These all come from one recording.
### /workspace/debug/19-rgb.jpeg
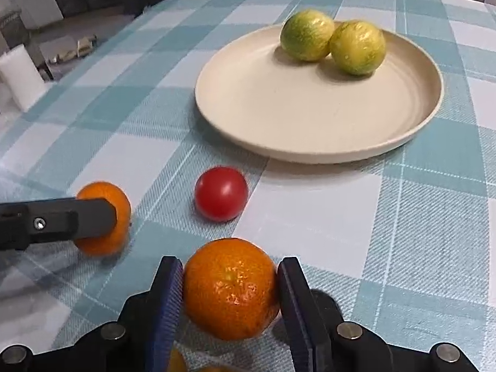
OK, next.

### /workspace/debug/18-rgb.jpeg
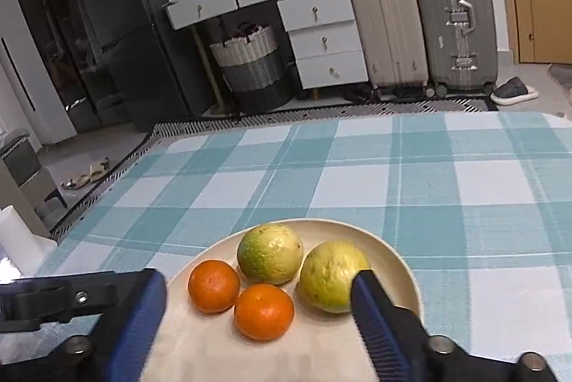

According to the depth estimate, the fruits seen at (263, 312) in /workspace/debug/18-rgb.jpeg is 22.2 cm from the camera.
